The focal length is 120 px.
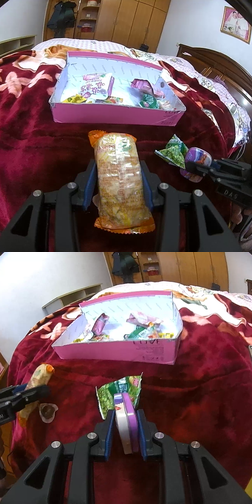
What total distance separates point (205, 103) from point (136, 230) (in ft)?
1.760

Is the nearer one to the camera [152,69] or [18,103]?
[18,103]

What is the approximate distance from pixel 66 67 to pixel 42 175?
0.847 feet

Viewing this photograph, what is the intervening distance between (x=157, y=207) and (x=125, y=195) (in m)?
0.031

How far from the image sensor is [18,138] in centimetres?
13.3

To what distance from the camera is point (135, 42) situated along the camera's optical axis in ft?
7.851

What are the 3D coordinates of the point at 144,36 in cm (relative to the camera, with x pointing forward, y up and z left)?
(231.9, 222.6, -50.3)

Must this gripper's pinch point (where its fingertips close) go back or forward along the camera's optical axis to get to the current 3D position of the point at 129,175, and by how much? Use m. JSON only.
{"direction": "back", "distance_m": 0.034}

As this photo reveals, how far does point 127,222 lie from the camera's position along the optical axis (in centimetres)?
7.3

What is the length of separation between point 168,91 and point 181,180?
24.0 centimetres

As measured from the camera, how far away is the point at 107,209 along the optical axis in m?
0.077

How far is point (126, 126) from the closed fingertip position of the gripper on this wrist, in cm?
10.3

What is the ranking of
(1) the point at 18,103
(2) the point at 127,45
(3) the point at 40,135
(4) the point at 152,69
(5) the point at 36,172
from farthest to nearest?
(2) the point at 127,45, (4) the point at 152,69, (1) the point at 18,103, (3) the point at 40,135, (5) the point at 36,172

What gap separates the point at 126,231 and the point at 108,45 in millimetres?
1087

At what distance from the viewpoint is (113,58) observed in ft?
0.906

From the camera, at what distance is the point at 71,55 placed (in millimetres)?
237

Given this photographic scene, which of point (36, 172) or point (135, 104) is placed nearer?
point (36, 172)

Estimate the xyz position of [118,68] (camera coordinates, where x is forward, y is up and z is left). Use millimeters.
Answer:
(304, 160, 17)

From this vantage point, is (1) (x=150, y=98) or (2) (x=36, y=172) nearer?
(2) (x=36, y=172)

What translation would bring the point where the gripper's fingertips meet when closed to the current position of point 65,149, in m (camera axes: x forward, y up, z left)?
(0.013, 0.011, 0.069)

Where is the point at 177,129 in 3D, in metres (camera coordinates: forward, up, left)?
(0.274, -0.008, -0.128)

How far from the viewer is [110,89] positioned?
0.797 feet

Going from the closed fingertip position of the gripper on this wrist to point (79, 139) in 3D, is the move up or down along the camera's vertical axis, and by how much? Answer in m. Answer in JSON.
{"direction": "up", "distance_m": 0.023}

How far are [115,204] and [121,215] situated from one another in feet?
0.037

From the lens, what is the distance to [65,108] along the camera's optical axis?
17.0 cm

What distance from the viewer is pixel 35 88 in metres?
0.205

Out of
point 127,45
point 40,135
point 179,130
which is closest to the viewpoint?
point 40,135
